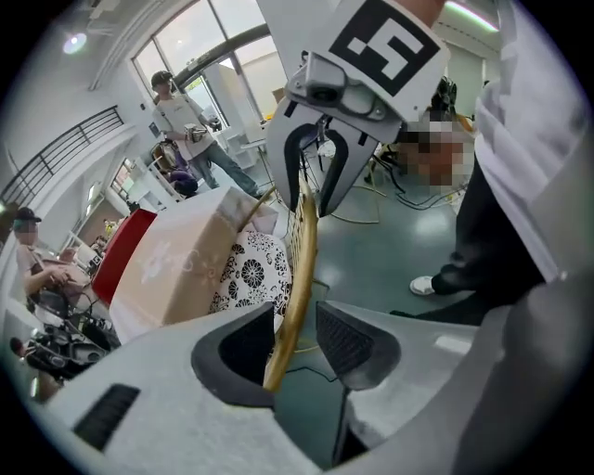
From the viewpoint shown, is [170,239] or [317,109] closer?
[317,109]

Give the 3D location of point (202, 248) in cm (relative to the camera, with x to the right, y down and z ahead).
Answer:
(-24.9, 3.5, 32.9)

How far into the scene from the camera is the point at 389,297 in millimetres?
660

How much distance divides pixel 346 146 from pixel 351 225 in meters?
0.975

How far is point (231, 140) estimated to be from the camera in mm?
2058

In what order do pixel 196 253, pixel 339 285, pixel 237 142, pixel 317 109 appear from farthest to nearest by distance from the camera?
pixel 237 142, pixel 339 285, pixel 196 253, pixel 317 109

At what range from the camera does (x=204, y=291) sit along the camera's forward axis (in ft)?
1.051

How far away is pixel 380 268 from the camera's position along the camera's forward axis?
769 mm

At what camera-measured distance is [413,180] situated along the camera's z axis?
1.130 m

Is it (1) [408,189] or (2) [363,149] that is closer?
(2) [363,149]

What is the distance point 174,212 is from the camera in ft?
1.670

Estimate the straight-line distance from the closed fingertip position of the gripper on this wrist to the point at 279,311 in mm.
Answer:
259

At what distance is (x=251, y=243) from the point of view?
1.577 feet

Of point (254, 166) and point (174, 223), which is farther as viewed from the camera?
point (254, 166)

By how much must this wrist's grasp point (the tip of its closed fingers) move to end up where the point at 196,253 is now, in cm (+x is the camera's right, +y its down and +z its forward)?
(-26.3, -0.6, 19.8)

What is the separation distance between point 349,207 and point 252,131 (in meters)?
0.917

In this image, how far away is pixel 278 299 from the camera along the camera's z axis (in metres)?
0.343

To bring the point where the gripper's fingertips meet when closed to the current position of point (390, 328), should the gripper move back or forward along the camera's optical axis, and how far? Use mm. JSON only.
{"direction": "back", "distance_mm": 62}

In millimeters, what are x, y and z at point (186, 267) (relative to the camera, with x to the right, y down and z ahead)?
(-266, 78, 280)

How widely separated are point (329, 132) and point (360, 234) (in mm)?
943

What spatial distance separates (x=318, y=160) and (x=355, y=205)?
1.011m

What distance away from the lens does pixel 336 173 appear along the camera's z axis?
5.08 inches

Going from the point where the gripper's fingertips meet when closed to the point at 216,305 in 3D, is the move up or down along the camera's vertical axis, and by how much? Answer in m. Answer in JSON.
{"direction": "down", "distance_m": 0.185}

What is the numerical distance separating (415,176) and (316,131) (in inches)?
66.89

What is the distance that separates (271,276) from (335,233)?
72.8 cm

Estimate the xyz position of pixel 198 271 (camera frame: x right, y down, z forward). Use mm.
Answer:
(-252, 93, 308)

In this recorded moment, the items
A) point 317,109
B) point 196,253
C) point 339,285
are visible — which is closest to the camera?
point 317,109
